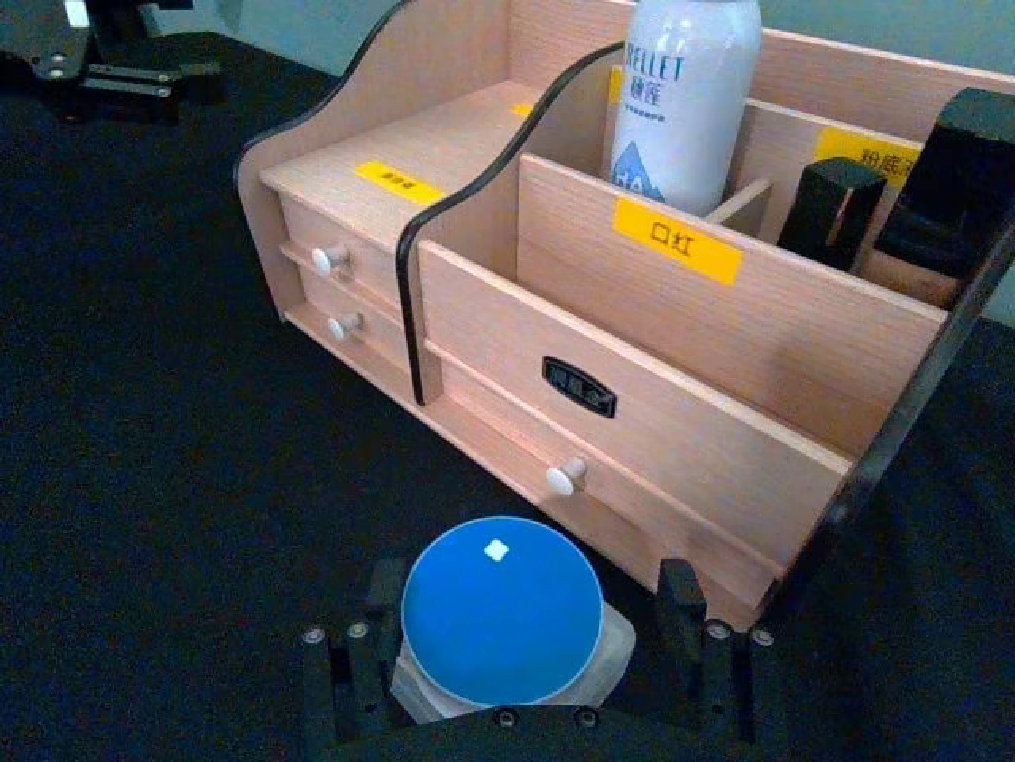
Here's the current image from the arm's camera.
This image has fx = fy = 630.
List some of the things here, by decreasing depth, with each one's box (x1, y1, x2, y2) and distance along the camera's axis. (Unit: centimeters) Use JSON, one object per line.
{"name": "white spray bottle", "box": [611, 0, 761, 216], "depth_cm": 19.7}
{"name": "wooden desk organizer", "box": [238, 0, 1015, 627], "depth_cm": 17.9}

